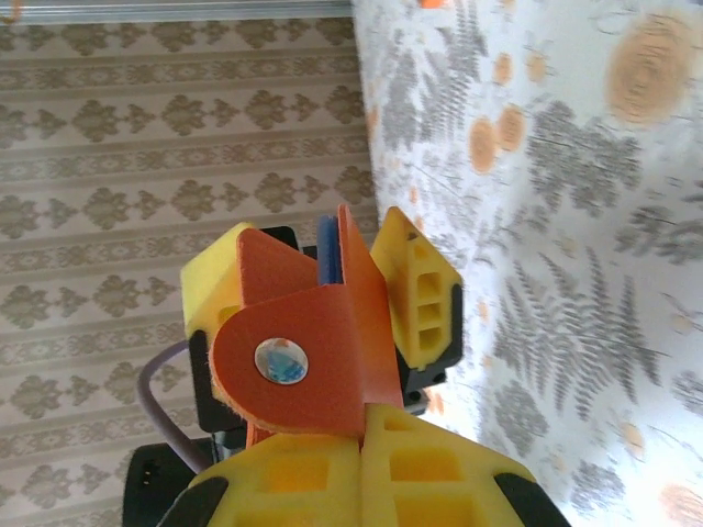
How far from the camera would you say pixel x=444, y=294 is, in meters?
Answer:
0.166
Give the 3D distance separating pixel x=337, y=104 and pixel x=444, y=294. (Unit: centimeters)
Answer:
65.2
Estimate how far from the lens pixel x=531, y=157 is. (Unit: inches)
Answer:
10.3
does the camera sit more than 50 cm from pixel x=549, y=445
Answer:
No.
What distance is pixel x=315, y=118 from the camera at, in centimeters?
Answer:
74.1
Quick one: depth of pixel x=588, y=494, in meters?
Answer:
0.246
